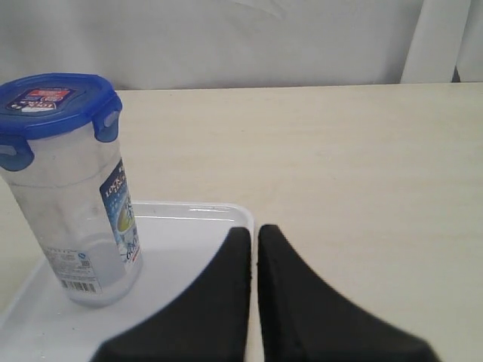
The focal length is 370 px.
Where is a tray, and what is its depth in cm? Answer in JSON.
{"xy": [181, 249], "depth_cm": 36.4}
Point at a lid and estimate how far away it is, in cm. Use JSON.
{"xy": [55, 103], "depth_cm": 21.1}
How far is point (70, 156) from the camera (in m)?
0.210
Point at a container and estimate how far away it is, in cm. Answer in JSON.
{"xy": [84, 219], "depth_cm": 24.1}
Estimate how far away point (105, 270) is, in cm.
28.0
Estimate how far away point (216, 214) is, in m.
0.402
